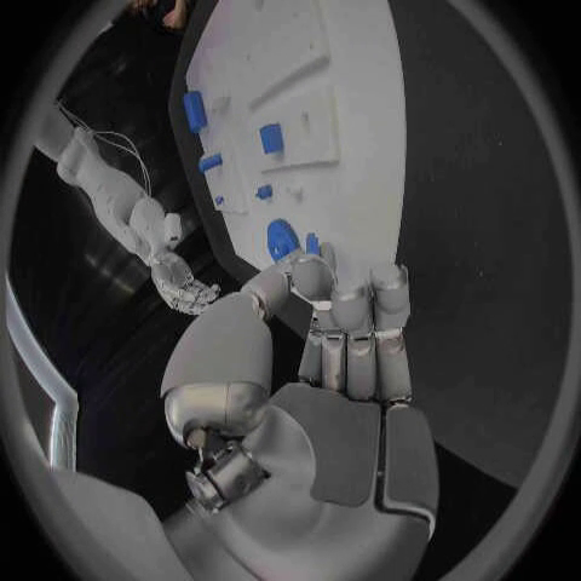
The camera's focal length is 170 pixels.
The camera is separated from the spot at (222,257) by 59.6cm.
The spot at (311,183) sits 14.9cm from the camera.
The spot at (203,240) lies at roughly 120.3cm from the camera.
The distance separating the spot at (210,165) and the spot at (222,257) is roughly 41.9cm.
Of the spot at (421,351) and the spot at (210,165), the one nearer the lens is the spot at (421,351).
Between the spot at (291,218) and the spot at (222,252), the one that lies farther from the camera is the spot at (222,252).
